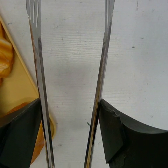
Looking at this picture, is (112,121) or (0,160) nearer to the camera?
(0,160)

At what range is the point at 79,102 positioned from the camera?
0.262 meters

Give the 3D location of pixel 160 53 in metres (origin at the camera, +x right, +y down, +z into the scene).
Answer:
(0.138, -0.055, 0.256)

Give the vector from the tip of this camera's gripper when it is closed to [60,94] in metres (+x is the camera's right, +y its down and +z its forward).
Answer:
(-0.029, 0.000, 0.109)

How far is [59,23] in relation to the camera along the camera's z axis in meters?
0.238

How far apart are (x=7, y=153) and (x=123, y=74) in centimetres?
22.6

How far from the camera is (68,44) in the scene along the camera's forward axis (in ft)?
0.803

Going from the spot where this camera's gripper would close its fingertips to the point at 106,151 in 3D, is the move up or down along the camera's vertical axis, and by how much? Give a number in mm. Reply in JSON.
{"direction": "down", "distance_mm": 37}

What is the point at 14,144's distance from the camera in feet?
0.263

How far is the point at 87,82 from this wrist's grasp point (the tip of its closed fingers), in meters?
0.113

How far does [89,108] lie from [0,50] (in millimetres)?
180

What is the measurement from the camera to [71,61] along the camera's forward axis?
0.250 m

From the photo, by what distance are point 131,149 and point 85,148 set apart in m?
0.240

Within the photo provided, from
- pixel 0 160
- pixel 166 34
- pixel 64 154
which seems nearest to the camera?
pixel 0 160

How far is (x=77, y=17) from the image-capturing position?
0.783 feet

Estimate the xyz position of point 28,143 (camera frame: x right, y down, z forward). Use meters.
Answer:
(-0.043, 0.047, 0.104)

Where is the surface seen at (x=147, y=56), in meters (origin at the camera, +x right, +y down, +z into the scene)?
(0.115, -0.051, 0.255)

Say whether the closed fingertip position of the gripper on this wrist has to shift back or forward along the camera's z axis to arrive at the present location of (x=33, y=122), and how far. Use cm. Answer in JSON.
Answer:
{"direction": "back", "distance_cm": 3.3}

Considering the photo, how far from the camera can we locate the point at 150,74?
0.261 meters

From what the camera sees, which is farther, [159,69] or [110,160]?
[159,69]

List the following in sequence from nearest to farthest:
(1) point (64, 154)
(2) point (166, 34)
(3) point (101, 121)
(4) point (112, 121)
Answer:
1. (4) point (112, 121)
2. (3) point (101, 121)
3. (2) point (166, 34)
4. (1) point (64, 154)

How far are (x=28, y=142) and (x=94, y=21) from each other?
0.216 metres

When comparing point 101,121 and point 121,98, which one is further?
point 121,98

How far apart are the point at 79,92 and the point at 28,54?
115 millimetres

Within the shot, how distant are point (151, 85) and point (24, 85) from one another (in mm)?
237

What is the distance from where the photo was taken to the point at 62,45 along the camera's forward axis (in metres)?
0.244

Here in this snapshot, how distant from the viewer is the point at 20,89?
0.819 feet
